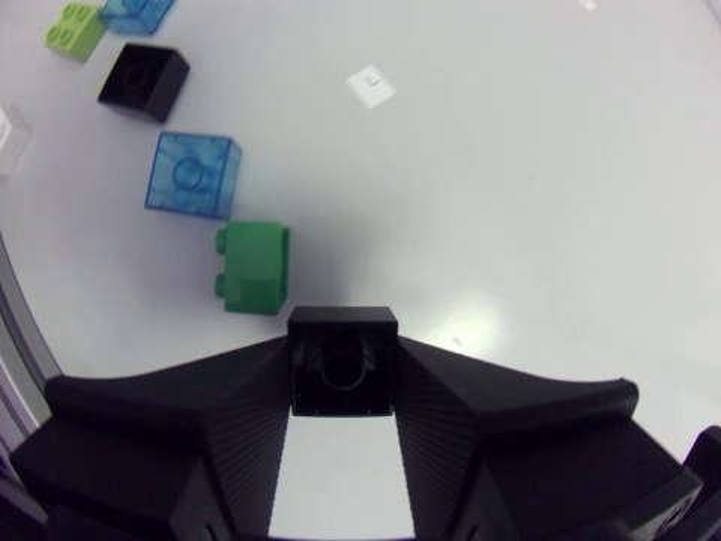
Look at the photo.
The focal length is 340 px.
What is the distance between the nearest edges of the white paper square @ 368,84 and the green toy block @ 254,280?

~0.067 m

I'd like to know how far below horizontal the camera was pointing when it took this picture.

~82°

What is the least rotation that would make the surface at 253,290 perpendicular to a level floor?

~89°

